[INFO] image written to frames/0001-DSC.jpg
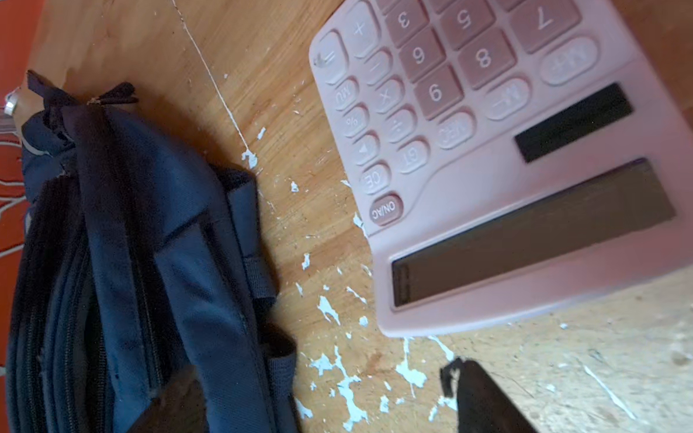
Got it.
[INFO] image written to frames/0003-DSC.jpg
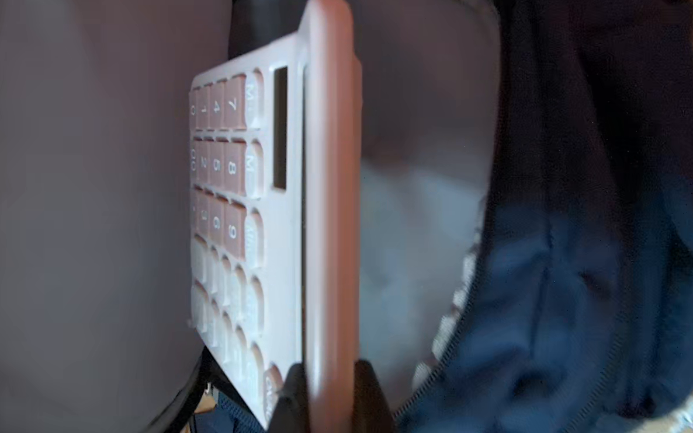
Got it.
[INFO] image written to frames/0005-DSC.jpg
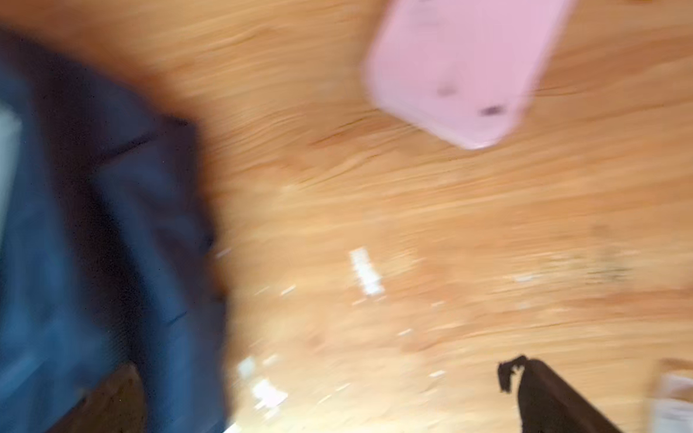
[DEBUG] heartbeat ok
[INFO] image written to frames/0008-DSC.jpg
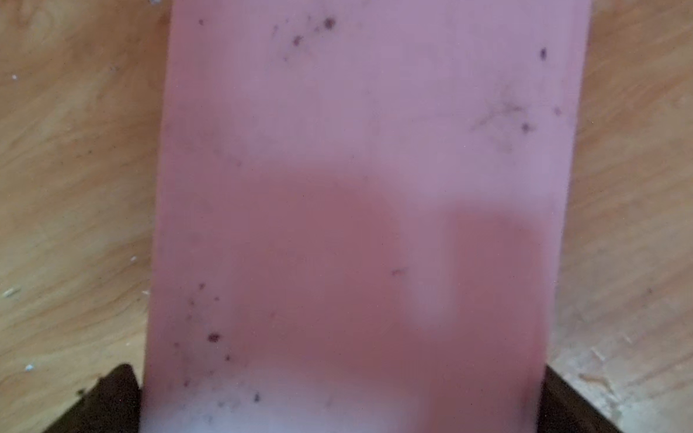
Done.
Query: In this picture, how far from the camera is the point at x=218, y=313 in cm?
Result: 8.1 cm
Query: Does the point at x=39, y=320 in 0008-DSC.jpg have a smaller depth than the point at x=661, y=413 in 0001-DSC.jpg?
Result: Yes
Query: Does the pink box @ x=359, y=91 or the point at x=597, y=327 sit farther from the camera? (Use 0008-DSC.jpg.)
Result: The point at x=597, y=327
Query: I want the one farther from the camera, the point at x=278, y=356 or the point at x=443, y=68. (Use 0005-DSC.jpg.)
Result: The point at x=278, y=356
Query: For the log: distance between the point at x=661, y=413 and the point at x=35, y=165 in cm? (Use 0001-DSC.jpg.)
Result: 57.1 cm
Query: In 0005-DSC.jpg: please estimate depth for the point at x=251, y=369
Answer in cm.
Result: 25.6 cm
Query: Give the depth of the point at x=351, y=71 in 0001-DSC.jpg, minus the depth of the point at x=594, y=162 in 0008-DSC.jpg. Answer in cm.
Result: 8.0 cm
